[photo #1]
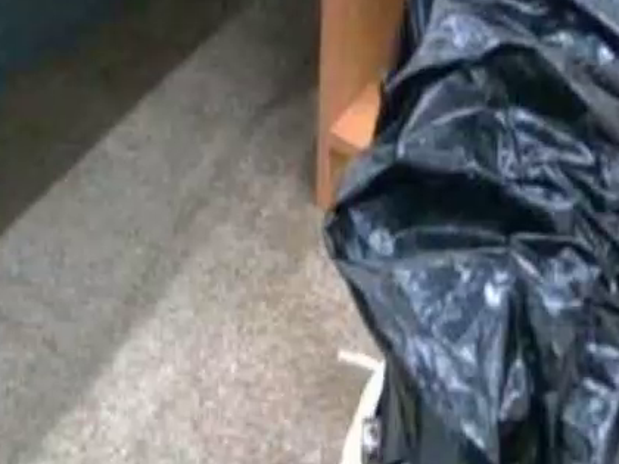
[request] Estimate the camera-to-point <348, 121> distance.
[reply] I'd estimate 678 millimetres.
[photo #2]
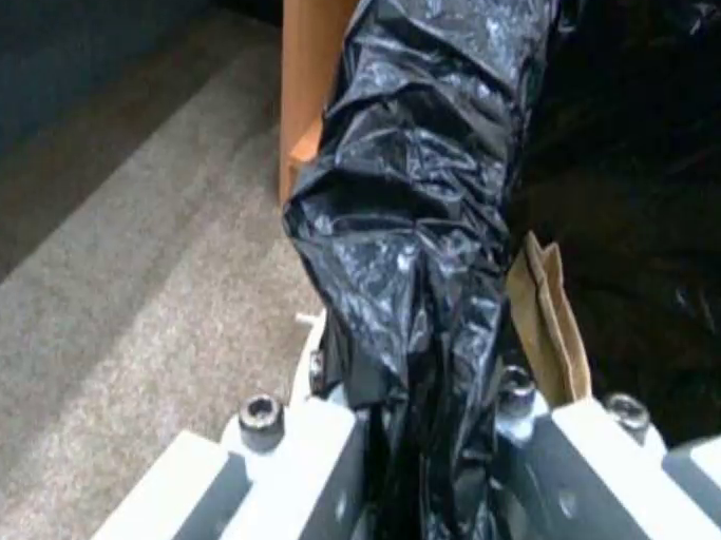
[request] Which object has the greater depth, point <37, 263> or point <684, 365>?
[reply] My answer is point <37, 263>.
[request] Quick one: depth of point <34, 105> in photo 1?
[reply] 812 millimetres.
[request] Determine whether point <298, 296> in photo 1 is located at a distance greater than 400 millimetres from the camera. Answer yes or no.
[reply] Yes.
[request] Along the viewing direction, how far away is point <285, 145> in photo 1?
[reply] It's 781 millimetres away.
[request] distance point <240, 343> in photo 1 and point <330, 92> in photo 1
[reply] Looks like 186 millimetres.
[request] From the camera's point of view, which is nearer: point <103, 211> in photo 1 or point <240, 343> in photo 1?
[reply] Point <240, 343> in photo 1.
